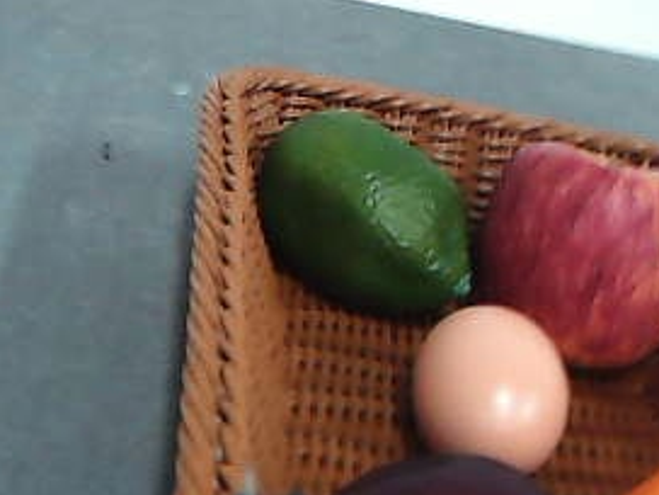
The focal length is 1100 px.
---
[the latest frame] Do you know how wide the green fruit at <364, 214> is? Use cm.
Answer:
approximately 8.3 centimetres
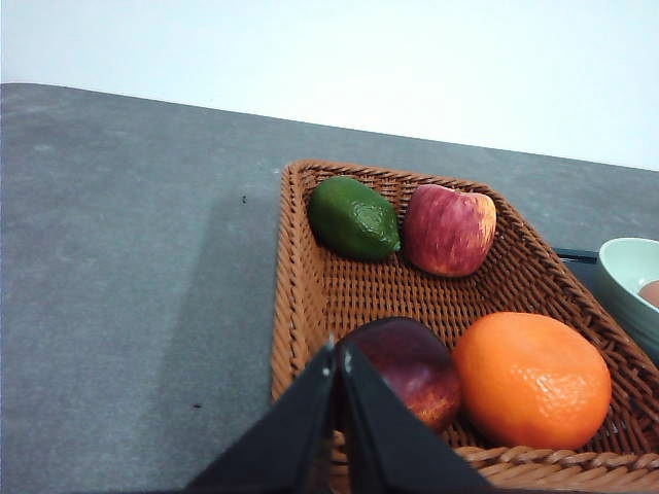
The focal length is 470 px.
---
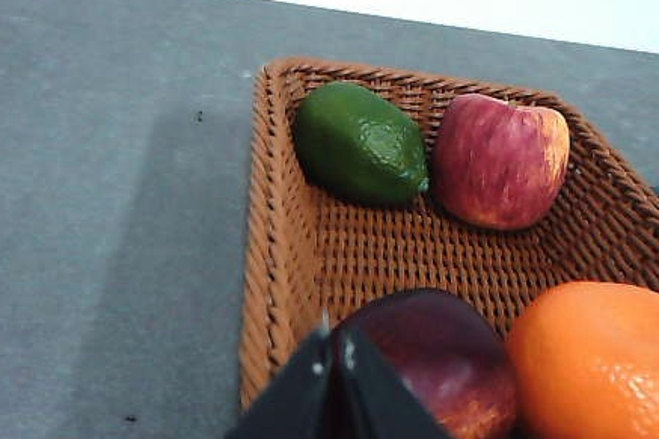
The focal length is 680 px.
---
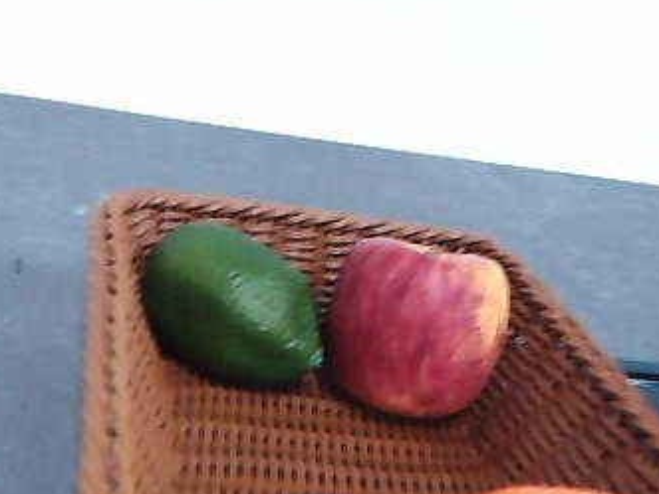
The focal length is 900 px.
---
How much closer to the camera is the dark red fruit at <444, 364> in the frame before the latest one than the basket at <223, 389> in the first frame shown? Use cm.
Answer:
3.4 centimetres
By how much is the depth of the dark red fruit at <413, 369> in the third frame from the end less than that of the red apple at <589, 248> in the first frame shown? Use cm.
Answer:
13.5 centimetres
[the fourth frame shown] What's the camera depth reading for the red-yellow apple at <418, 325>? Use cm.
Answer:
approximately 33.9 centimetres
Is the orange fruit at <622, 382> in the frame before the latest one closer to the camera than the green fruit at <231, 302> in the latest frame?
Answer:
yes
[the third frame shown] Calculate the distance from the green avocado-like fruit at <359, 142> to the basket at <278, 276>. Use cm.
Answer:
approximately 13.7 centimetres
